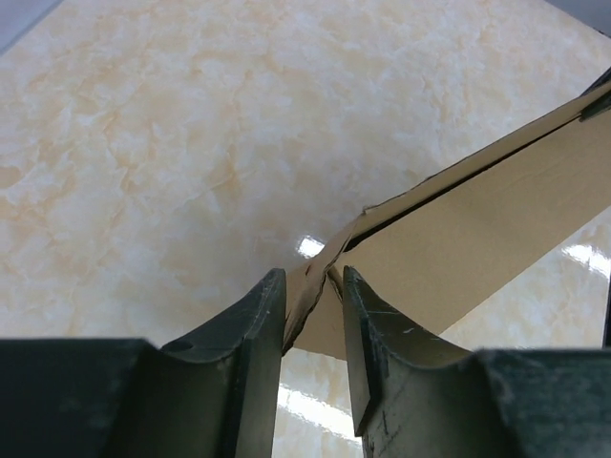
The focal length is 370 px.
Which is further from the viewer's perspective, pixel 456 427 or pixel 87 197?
pixel 87 197

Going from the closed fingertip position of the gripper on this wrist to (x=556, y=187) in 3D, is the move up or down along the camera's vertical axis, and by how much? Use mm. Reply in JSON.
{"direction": "up", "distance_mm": 45}

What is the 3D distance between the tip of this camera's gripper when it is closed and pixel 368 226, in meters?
0.054

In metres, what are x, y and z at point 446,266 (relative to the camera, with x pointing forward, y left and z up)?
(0.197, -0.072, -0.020)

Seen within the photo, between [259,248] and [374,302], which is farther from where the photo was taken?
[259,248]

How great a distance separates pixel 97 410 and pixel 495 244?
0.215 m

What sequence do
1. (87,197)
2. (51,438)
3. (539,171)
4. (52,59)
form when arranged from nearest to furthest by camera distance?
(51,438) → (539,171) → (87,197) → (52,59)

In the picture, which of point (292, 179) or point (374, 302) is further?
point (292, 179)

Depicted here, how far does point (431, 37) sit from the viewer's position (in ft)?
1.664

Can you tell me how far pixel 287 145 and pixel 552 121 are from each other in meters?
0.247

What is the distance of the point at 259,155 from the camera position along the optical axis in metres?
0.391

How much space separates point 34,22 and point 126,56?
9.3cm

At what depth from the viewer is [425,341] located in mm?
78

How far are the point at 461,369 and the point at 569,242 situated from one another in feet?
1.681

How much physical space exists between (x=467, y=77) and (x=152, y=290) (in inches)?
18.44

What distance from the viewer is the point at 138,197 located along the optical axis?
0.349 meters

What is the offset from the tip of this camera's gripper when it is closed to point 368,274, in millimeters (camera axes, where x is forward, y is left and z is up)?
(34, -27, -3)

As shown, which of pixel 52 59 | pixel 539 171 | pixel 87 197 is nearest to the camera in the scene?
pixel 539 171

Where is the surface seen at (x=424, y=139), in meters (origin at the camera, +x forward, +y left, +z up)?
(0.448, -0.137, 0.108)

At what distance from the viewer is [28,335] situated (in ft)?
0.966

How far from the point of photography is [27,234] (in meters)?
0.317

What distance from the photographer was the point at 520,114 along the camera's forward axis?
501 millimetres

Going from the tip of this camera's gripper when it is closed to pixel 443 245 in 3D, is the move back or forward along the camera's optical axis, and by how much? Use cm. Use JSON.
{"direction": "forward", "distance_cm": 4.9}

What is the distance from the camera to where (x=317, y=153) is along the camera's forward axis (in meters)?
0.408

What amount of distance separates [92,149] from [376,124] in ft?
0.993

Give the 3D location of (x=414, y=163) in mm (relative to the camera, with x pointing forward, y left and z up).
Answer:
(434, -122, 77)

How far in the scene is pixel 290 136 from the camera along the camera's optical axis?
0.407m
